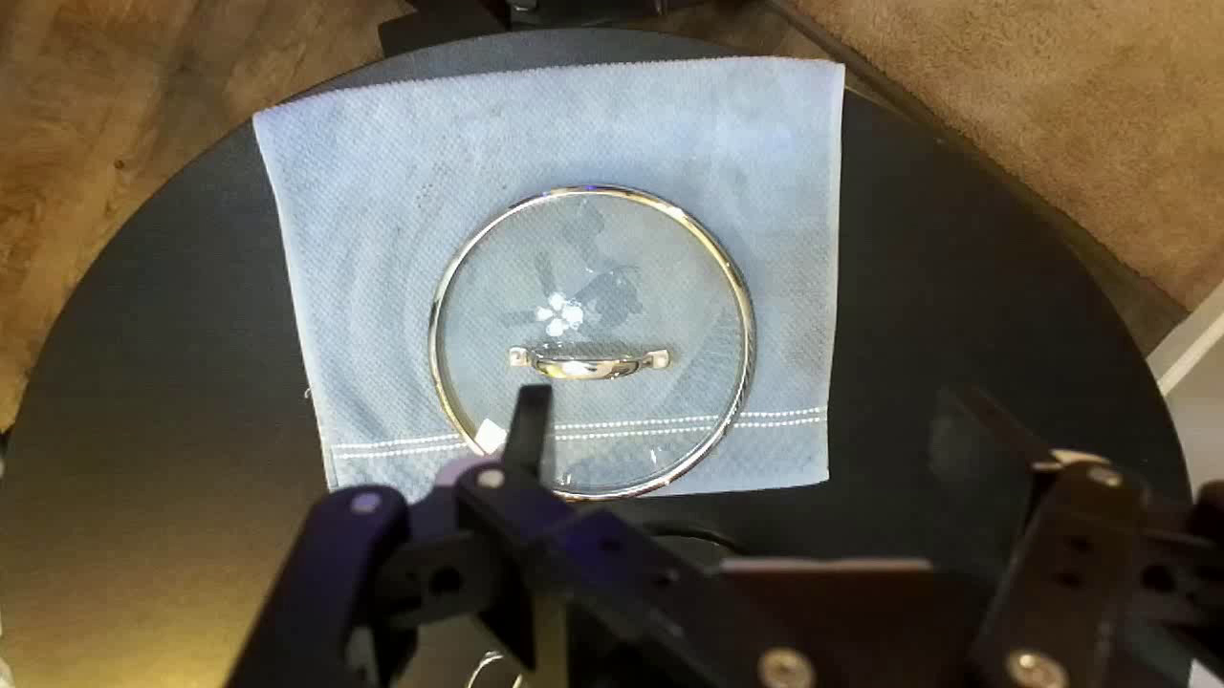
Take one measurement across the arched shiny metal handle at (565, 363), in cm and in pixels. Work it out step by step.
Real size ~ 12.5 cm
Edge pixels: (509, 362), (666, 365)
Size in the image = sqrt((666 - 509)**2 + (365 - 362)**2) = 157 px
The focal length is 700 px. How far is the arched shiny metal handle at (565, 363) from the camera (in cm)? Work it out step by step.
Depth = focal length * real size / size in the image = 700 * 12.5 / 157 = 55.7 cm
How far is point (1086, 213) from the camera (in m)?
1.120
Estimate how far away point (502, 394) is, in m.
0.565
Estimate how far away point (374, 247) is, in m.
0.548
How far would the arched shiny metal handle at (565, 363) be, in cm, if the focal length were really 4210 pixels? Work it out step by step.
Depth = focal length * real size / size in the image = 4210 * 12.5 / 157 = 335.2 cm
